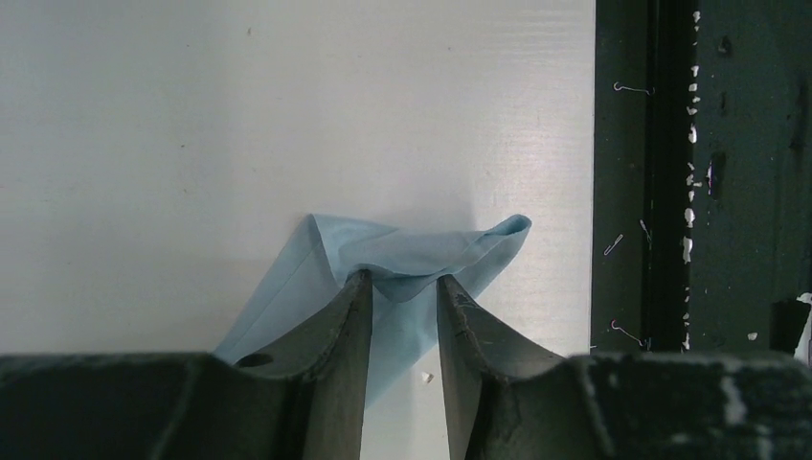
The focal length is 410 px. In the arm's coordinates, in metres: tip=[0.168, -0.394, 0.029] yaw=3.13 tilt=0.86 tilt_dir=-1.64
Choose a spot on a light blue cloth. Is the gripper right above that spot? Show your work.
Light blue cloth: pixel (336, 246)
Spot straight below the gripper: (402, 277)
Gap right in the picture ≈ -0.026 m
Gap up in the picture ≈ 0.013 m
Picture right, in the arm's axes = (cos(yaw), sin(yaw)) = (cos(3.13), sin(3.13)) = (-1.000, 0.012)
Picture up, in the arm's axes = (-sin(yaw), cos(yaw)) = (-0.012, -1.000)
Move = gap right × picture right + gap up × picture up = -0.026 × (-1.000, 0.012) + 0.013 × (-0.012, -1.000) = (0.026, -0.013) m
Target = tip + move = (0.168, -0.394) + (0.026, -0.013) = (0.194, -0.407) m
Distance to move = √(0.026² + (-0.013)²) = 0.029 m
Lined up (within 0.02 m)? 0.029 ≥ 0.02, so no
